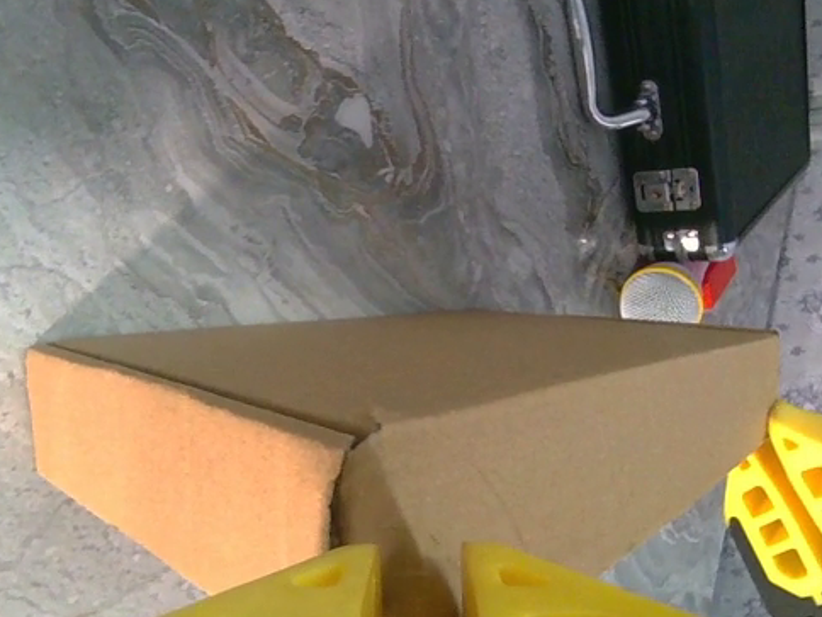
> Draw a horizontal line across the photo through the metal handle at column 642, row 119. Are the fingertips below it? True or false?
true
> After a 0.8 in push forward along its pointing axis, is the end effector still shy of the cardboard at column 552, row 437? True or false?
true
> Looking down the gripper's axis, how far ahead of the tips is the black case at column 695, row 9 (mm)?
roughly 339 mm
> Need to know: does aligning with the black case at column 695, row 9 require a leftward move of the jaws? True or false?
false
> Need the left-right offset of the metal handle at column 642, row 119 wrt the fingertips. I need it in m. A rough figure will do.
right by 0.14 m
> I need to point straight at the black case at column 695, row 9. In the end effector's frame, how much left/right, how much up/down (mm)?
right by 154 mm and up by 74 mm
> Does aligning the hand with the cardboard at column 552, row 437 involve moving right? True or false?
true
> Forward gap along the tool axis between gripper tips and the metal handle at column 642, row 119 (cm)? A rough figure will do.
roughly 35 cm
